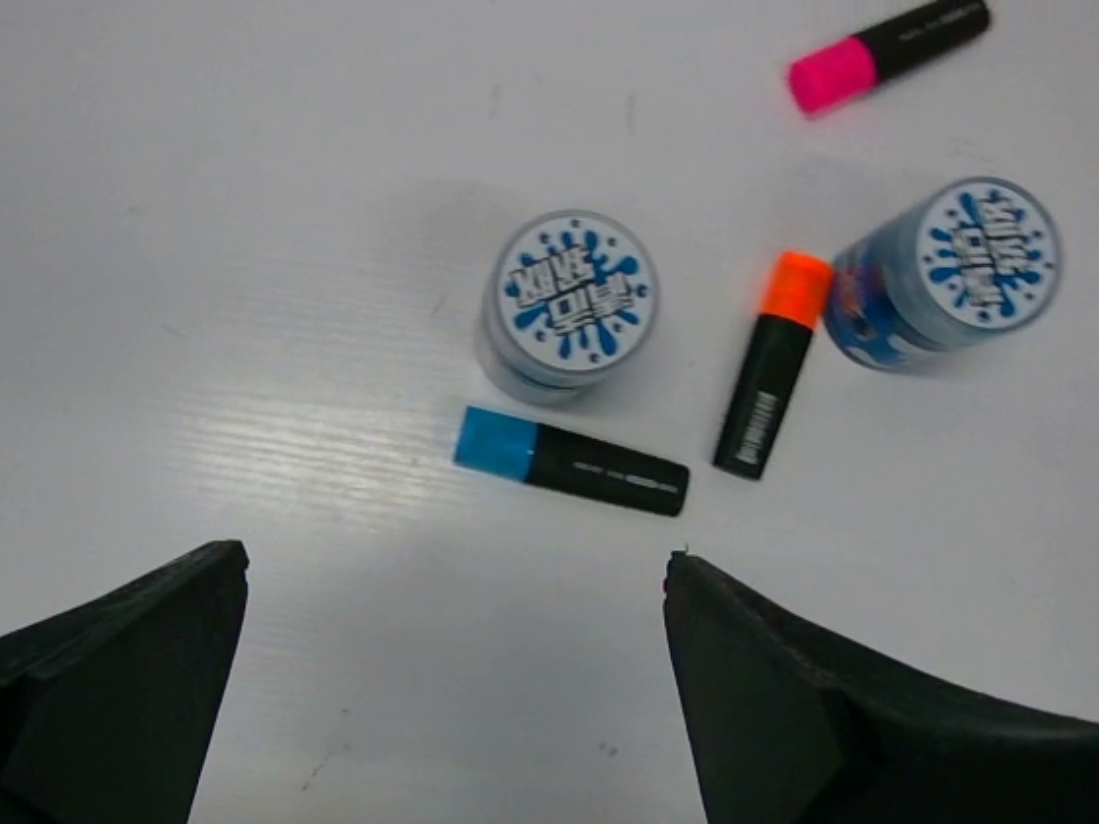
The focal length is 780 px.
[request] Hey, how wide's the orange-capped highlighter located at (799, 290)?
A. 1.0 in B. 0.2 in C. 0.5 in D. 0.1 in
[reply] A
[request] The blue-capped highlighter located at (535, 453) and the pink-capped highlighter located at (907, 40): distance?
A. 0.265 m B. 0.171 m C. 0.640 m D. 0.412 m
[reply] A
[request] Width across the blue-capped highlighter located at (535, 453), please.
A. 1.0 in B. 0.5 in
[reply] A
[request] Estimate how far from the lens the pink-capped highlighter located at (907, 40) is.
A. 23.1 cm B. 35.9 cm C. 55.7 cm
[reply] B
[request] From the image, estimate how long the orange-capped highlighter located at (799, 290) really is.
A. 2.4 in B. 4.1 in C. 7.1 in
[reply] B
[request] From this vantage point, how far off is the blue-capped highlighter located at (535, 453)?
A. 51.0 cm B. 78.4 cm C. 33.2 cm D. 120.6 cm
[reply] C
